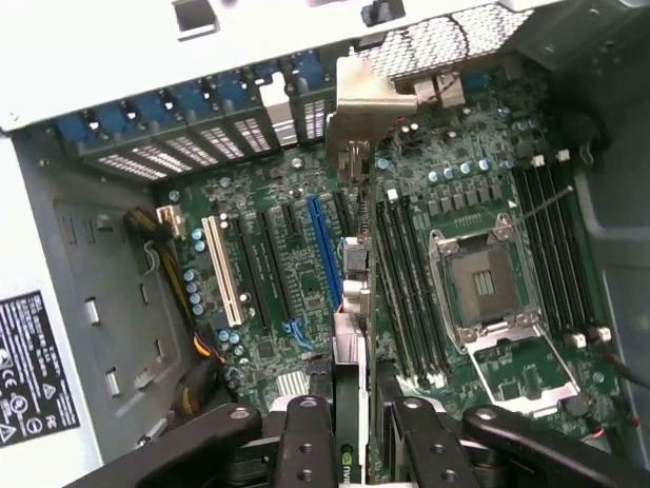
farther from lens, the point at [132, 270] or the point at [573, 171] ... point at [573, 171]
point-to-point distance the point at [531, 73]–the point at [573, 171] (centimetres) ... 9
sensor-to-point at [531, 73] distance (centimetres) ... 33
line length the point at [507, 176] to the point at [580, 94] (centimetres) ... 8
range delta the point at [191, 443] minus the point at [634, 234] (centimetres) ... -20
